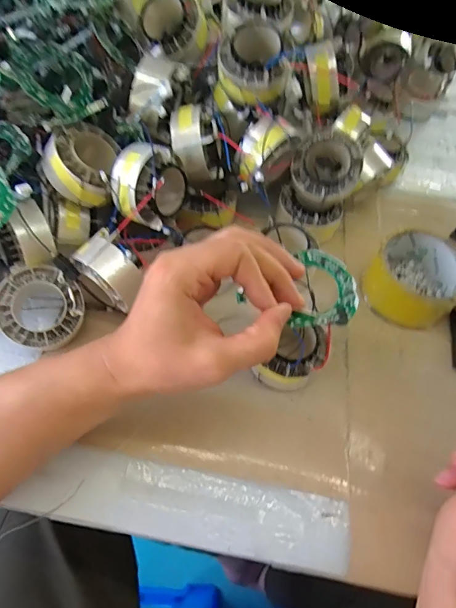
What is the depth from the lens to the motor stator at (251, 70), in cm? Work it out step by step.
Opposite edges: (253, 19), (253, 106)
True span across the view ≈ 7.8 cm
Span in the image = 106 − 19 = 87 px
Focal length ≈ 410 px
Distance from the camera = focal length × true span / span in the image = 410 × 7.8 / 87 = 36.8 cm
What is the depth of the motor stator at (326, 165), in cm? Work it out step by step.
Opposite edges: (325, 129), (325, 210)
True span across the view ≈ 7.9 cm
Span in the image = 210 − 129 = 81 px
Distance from the camera = focal length × true span / span in the image = 410 × 7.9 / 81 = 40.0 cm
